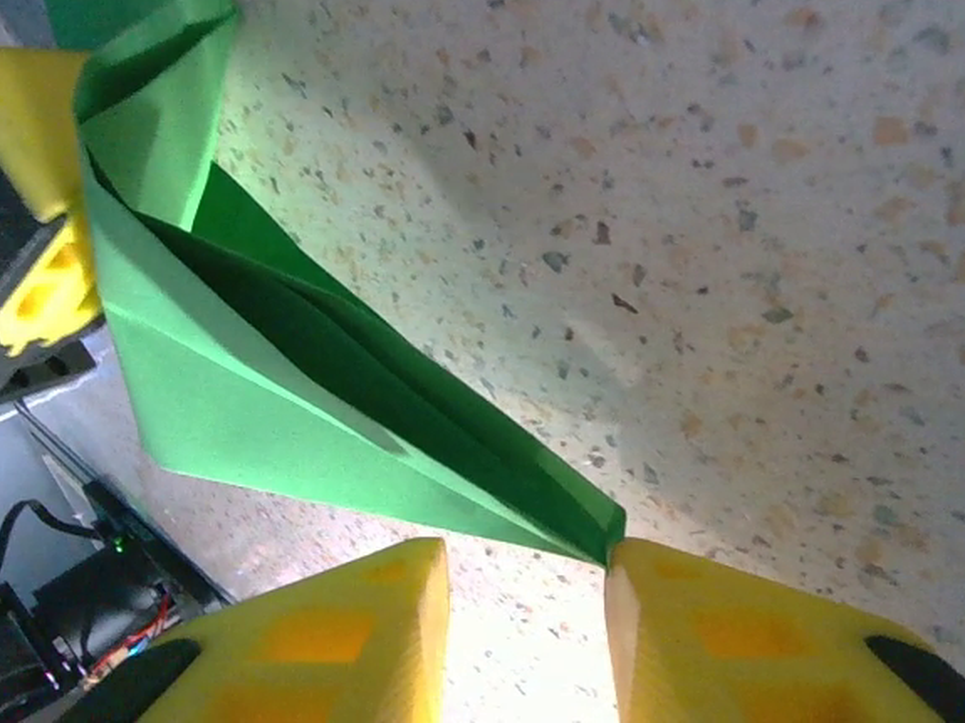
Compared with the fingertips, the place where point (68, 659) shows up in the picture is lower.
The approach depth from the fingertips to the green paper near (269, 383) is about 1.2 cm.
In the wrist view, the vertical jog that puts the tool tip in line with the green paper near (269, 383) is 2.4 cm up.
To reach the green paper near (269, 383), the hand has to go left.
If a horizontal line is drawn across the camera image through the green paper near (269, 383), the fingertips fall below it.
